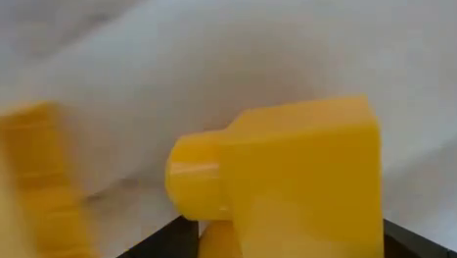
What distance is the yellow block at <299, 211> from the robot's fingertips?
The gap between the jaw tips and the yellow block at <299, 211> is about 3.4 centimeters.

